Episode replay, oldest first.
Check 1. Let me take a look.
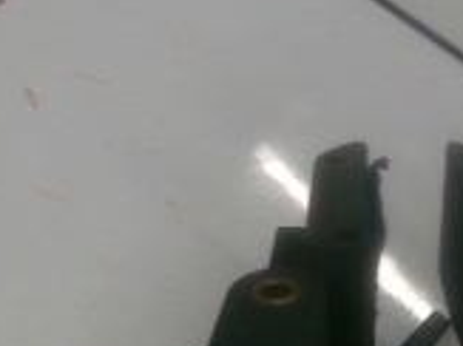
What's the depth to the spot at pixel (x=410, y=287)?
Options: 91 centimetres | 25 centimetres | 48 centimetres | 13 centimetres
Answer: 13 centimetres
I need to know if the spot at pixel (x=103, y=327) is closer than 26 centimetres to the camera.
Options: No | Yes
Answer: Yes
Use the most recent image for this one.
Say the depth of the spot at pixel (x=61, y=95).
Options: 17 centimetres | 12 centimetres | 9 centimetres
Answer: 17 centimetres
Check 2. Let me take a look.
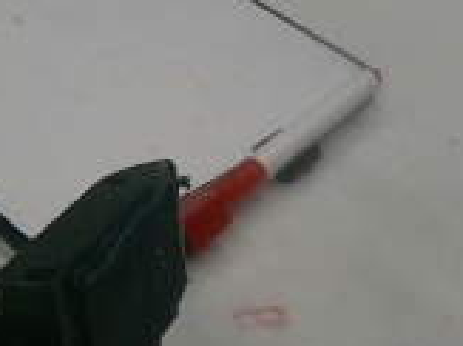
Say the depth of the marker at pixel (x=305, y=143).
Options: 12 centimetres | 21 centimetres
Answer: 21 centimetres
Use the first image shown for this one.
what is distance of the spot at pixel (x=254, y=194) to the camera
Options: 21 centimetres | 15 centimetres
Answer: 15 centimetres
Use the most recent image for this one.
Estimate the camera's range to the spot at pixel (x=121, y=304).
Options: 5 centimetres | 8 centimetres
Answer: 8 centimetres
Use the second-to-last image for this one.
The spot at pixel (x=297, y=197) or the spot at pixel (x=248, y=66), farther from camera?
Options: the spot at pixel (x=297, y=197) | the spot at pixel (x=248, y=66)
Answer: the spot at pixel (x=248, y=66)
